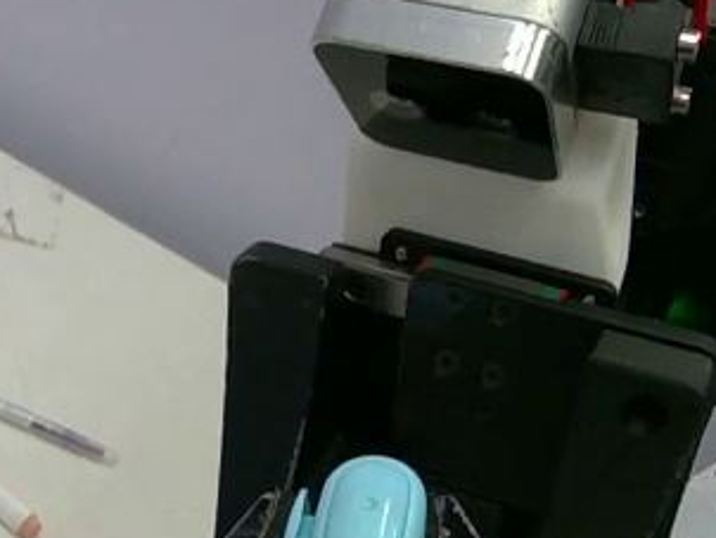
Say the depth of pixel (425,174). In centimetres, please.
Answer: 18.8 centimetres.
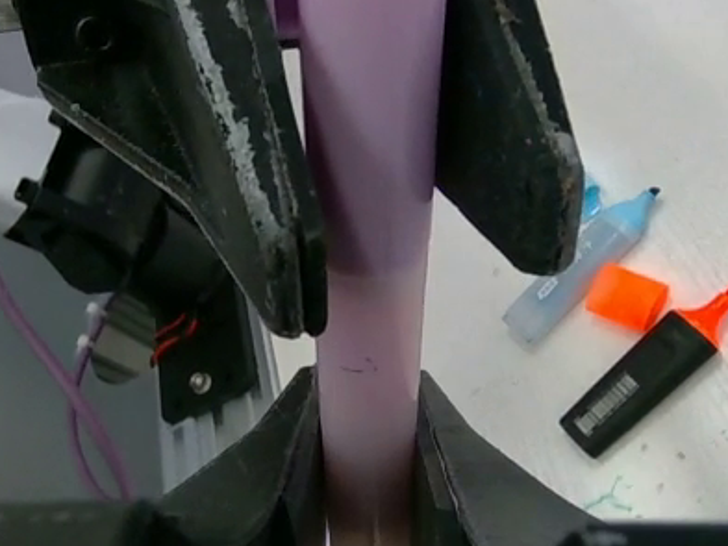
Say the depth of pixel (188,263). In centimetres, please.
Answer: 46.1 centimetres.
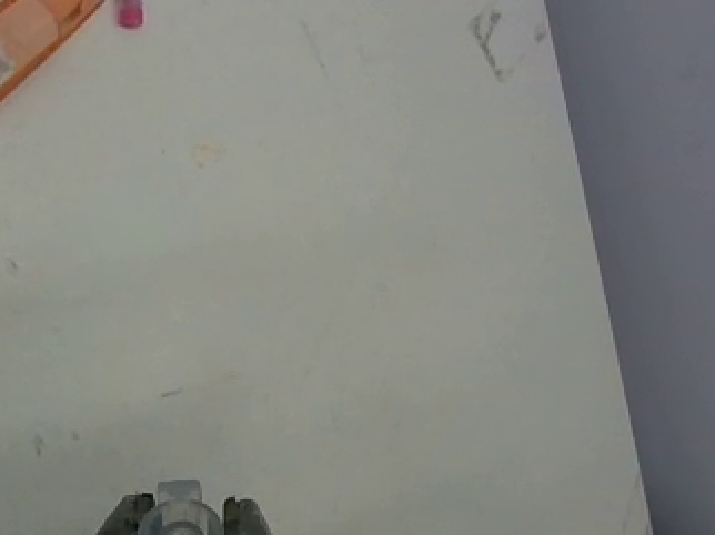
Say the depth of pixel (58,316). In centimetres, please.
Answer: 31.1 centimetres.
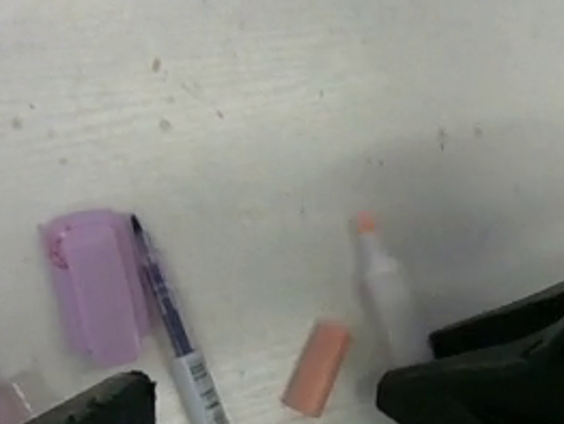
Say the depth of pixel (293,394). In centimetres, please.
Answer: 28.2 centimetres.
